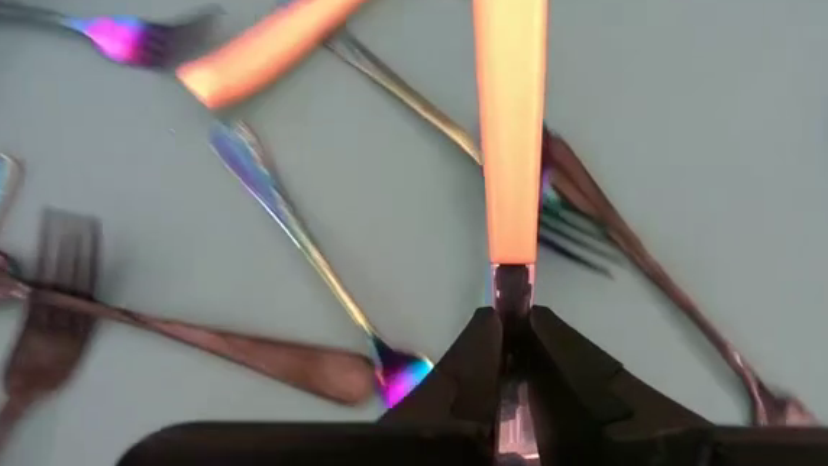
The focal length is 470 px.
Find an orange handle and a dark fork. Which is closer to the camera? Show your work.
Orange handle: pixel (225, 75), depth ≈ 19.5 cm
Dark fork: pixel (58, 329), depth ≈ 17.3 cm
Depths: 17.3 < 19.5
Closer to the camera: dark fork
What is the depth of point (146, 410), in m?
0.169
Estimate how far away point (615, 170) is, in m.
0.215
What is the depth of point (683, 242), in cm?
20.6
